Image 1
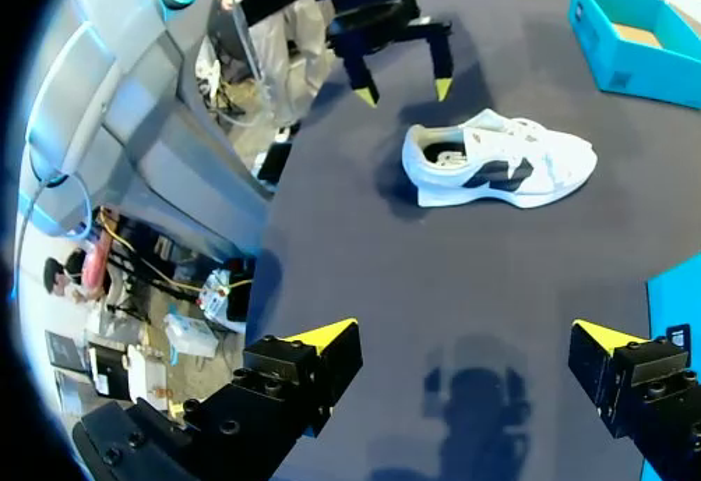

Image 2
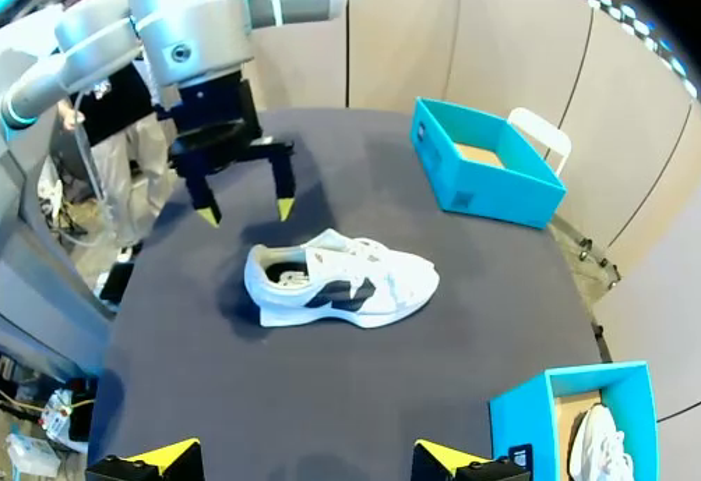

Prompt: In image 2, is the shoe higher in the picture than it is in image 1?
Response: no

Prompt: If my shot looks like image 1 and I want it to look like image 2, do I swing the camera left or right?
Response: right

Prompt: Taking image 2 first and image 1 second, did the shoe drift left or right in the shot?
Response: right

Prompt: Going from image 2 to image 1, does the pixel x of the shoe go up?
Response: yes

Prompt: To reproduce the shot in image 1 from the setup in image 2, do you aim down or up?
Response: down

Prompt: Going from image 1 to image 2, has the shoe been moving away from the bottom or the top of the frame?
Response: the top

